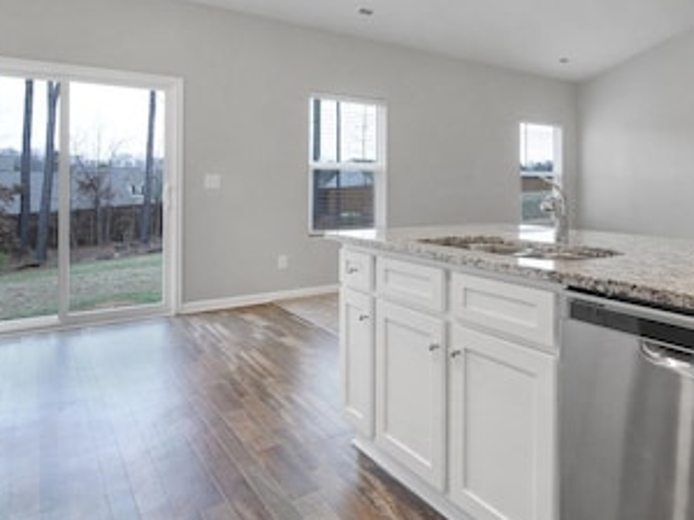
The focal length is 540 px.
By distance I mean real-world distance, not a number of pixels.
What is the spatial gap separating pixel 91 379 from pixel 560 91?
20.2ft

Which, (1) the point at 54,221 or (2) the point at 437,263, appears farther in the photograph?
(1) the point at 54,221

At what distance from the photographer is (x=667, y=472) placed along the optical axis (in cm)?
106

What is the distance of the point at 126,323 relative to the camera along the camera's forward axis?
186 inches

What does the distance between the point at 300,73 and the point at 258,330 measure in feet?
8.06

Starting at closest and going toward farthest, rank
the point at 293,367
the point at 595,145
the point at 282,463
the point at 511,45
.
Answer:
the point at 282,463, the point at 293,367, the point at 511,45, the point at 595,145

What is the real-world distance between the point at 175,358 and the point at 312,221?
2.09 metres

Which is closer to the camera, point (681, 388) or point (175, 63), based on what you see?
point (681, 388)

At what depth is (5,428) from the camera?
294 centimetres

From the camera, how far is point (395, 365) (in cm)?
201

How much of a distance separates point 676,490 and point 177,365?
307 centimetres

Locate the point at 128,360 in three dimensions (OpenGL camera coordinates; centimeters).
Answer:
(-124, -57, -380)

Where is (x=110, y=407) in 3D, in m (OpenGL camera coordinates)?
(-1.07, -0.67, -3.08)

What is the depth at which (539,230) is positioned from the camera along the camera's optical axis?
7.88 ft

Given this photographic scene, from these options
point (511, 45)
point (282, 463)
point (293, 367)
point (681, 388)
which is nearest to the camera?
point (681, 388)

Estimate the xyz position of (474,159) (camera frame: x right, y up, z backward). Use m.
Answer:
(1.62, 1.26, -6.27)

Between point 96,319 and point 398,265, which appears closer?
point 398,265

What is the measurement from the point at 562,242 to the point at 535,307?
2.06 feet

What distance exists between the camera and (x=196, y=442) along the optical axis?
8.59ft

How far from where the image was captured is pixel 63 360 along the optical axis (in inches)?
153

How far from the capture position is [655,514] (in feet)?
3.61

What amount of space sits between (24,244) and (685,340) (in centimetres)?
467

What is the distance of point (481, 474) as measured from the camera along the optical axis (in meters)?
1.63
